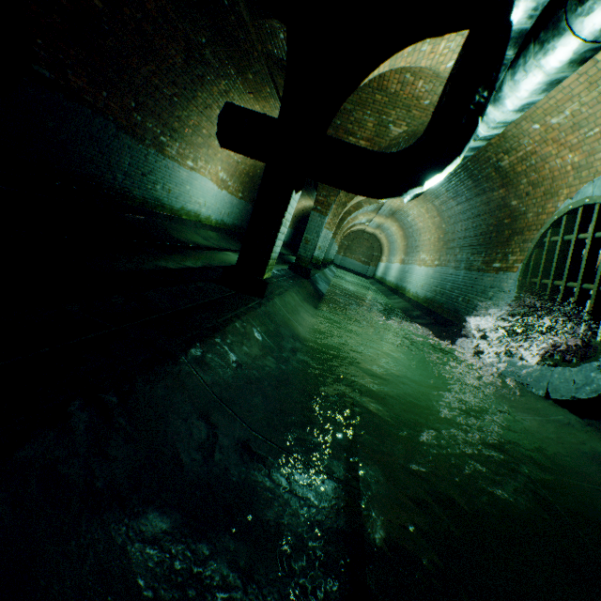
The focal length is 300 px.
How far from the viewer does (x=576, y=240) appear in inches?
177

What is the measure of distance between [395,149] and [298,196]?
5587mm

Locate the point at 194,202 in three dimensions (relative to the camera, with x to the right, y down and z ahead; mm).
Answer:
(-3941, -3661, 11211)

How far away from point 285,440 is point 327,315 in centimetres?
427

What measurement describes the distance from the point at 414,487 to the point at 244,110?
4683mm

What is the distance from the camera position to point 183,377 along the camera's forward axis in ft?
5.43

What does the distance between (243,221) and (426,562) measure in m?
16.7

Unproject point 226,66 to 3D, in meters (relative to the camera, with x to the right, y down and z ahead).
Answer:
(-1.83, -5.81, 7.45)

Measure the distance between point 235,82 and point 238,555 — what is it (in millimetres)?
9920

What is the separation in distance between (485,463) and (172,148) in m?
10.2

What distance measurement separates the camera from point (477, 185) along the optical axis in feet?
27.2

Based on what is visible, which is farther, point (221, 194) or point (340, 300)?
point (221, 194)

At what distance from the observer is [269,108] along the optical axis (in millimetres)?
9000

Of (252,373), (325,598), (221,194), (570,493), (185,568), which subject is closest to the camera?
(185,568)

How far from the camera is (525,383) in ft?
15.6

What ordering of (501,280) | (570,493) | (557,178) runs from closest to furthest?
1. (570,493)
2. (557,178)
3. (501,280)

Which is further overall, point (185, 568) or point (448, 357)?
point (448, 357)

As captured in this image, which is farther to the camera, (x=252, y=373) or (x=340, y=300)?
(x=340, y=300)

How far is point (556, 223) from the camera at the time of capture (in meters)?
4.98

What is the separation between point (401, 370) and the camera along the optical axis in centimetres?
480

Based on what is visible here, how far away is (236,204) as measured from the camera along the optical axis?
48.8 ft

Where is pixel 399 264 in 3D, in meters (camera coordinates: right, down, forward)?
(6.65, -2.43, 20.17)

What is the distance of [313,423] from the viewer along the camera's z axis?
2.19 metres
